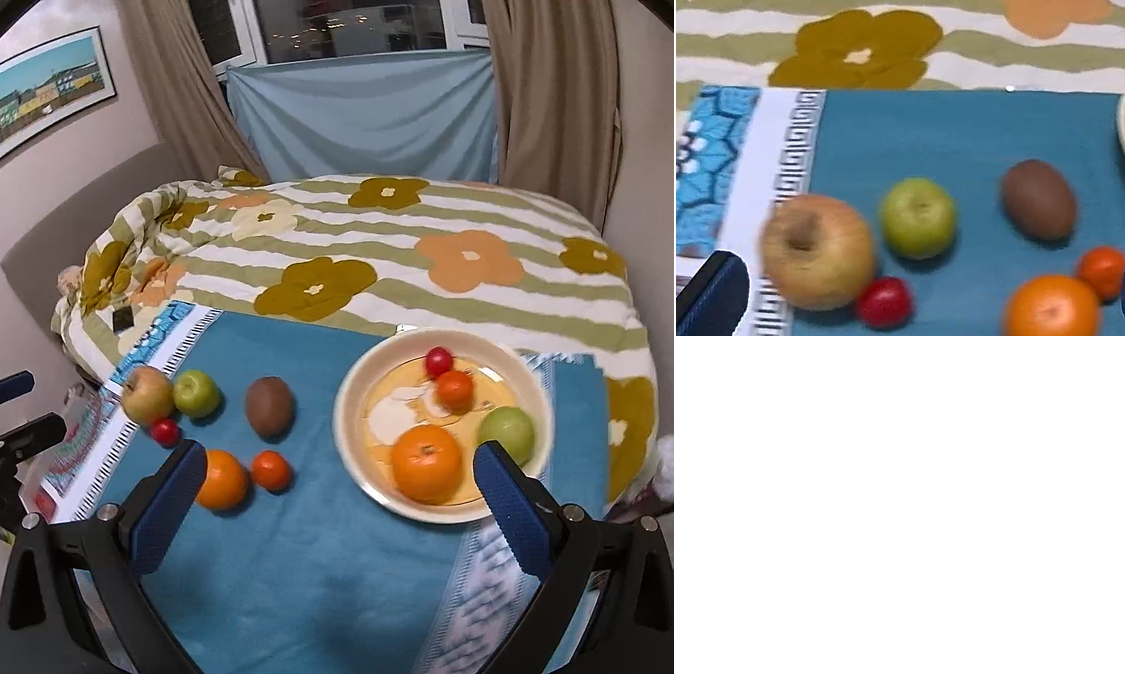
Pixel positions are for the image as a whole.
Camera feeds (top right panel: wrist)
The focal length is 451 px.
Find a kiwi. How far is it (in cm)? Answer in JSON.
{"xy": [1039, 199], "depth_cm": 30.1}
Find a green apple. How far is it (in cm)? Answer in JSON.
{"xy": [918, 217], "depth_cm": 27.7}
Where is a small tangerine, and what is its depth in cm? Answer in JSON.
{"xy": [1102, 272], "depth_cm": 26.7}
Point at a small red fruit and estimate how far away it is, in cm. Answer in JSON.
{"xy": [885, 301], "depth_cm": 25.8}
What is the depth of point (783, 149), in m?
0.361
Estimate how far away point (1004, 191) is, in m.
0.317
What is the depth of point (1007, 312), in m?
0.251
